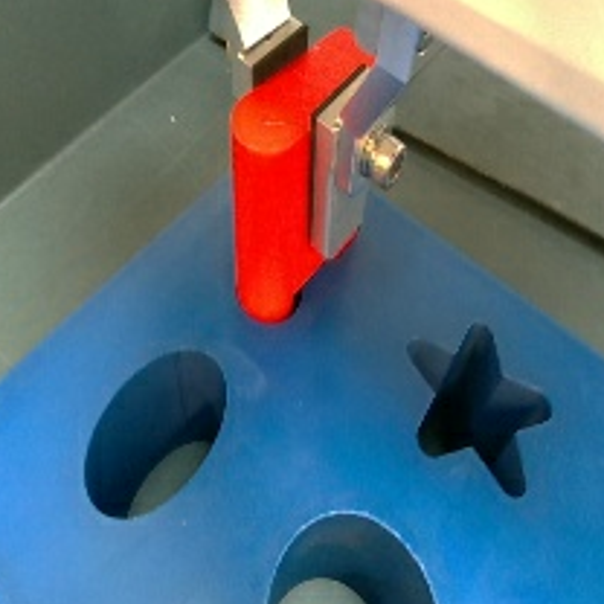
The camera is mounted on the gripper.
<question>Depth reading at pixel [396, 527]? Answer in millimeters. Digits only.</question>
<answer>124</answer>
<question>camera to pixel [207, 341] distance pls
Answer in millimeters. Digits only.</question>
<answer>146</answer>
<question>How far is pixel [207, 341] located from pixel [556, 132]? Answer in millimeters. Digits only.</question>
<answer>219</answer>
<question>How far away from the viewer does pixel [280, 399] sit? Answer in millimeters. Digits only.</question>
<answer>138</answer>
<question>Pixel [248, 405] is how far from the camera? Answer in millimeters. Digits only.</question>
<answer>136</answer>
